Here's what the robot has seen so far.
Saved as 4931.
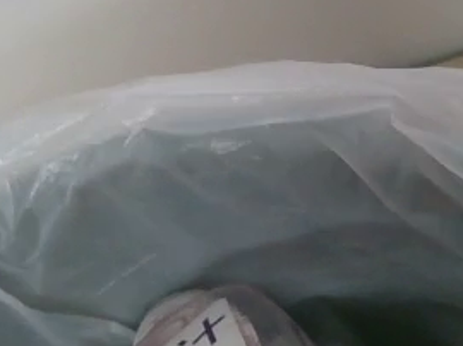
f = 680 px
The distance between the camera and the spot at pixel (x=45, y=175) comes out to 17.2 centimetres.
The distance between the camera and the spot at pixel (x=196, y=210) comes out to 18.0 centimetres.
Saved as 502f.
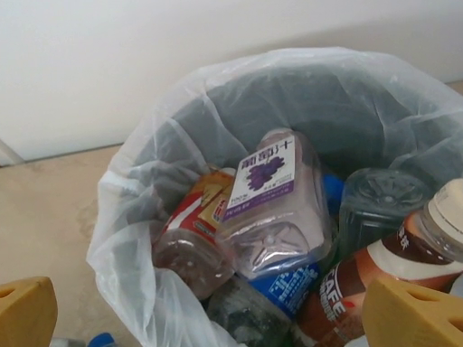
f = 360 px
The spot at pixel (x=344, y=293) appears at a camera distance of 22.1 centimetres.
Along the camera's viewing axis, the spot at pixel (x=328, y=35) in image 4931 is 44.7 centimetres out.
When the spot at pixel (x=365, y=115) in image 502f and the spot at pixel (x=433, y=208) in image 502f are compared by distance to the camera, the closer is the spot at pixel (x=433, y=208) in image 502f.
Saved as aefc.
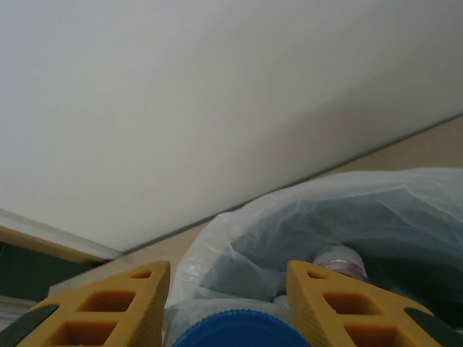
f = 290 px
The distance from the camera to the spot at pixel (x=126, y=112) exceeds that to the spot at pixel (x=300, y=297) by 31.1 centimetres.
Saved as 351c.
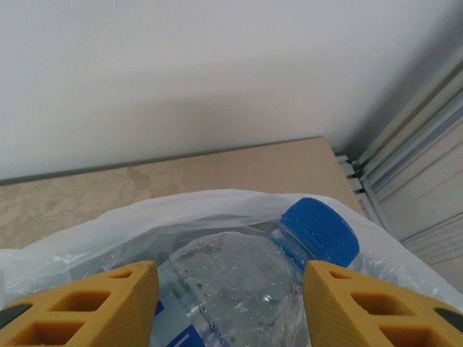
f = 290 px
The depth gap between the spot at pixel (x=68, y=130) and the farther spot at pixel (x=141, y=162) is 9.2 centimetres.
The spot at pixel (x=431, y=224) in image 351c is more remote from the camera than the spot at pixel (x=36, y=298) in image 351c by 35.1 centimetres.
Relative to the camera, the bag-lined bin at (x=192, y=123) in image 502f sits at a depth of 30.8 centimetres.
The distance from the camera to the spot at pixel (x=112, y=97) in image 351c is 34.1 centimetres.
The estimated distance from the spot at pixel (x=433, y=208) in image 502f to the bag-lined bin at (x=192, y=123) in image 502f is 19.3 centimetres.
